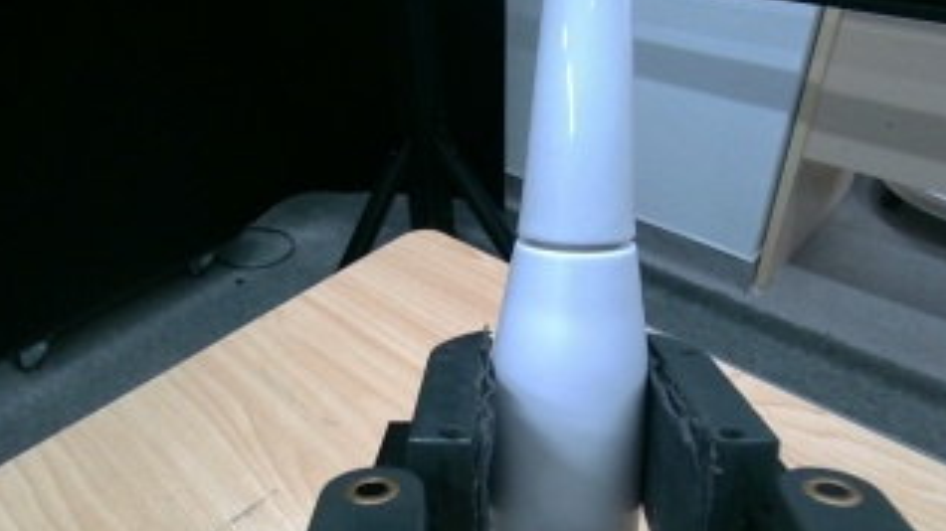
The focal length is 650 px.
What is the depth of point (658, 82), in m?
1.344
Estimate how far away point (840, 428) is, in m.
0.399
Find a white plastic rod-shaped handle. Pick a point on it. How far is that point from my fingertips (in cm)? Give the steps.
Where the fingertips would meet: at (557, 383), depth ≈ 11.2 cm
White plastic rod-shaped handle: at (571, 344), depth ≈ 8.6 cm
Ahead = object depth - fingertip depth = 8.6 - 11.2 = -2.6 cm
Right of the fingertips ≈ 0.0 cm
Down from the fingertips ≈ -0.7 cm
Straight-line distance = √(ahead² + right² + down²) = √((-2.6)² + 0.0² + (-0.7)²) = 2.7 cm
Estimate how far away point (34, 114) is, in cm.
114.8
